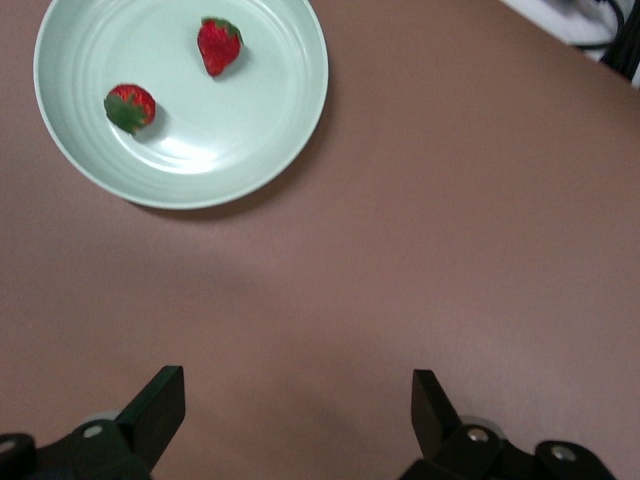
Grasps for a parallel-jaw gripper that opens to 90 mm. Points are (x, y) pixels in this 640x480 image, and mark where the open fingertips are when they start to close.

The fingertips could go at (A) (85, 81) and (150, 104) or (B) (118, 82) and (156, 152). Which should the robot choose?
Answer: B

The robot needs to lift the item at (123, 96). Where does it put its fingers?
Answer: [[112, 142], [168, 92]]

